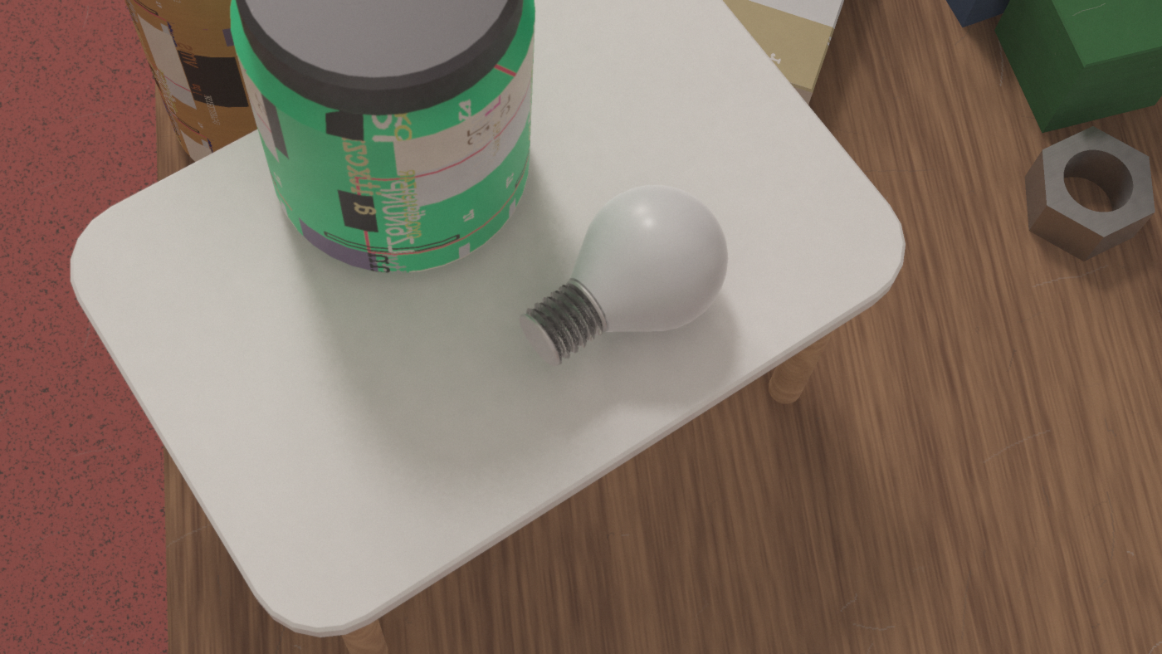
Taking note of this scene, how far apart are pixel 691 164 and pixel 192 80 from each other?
16.3cm

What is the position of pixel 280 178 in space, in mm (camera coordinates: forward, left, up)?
(403, 78, 38)

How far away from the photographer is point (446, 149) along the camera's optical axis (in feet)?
1.210

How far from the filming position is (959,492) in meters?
0.525

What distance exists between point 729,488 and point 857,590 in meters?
0.053

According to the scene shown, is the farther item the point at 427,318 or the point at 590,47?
the point at 590,47

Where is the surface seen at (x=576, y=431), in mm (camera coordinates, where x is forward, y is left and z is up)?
(416, 1, -28)

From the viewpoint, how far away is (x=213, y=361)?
0.418 m

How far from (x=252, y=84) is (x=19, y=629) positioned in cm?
92.4

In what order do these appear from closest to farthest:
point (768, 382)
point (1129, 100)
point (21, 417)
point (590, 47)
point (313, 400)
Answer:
1. point (313, 400)
2. point (590, 47)
3. point (768, 382)
4. point (1129, 100)
5. point (21, 417)

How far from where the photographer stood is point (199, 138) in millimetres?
528

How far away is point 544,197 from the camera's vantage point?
44.2 cm

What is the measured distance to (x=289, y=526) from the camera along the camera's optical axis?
15.81 inches

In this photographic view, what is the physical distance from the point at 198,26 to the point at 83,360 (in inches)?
33.69

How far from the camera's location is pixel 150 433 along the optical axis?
123.7 cm

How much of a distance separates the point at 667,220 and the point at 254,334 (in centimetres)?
11.7

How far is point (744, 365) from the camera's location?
0.425 metres

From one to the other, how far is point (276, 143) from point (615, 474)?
0.189 meters

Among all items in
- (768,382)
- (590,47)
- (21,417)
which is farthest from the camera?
(21,417)

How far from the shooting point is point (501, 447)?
0.413m

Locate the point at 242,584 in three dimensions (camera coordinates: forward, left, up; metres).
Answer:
(0.501, 0.109, -0.083)

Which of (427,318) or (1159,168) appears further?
(1159,168)
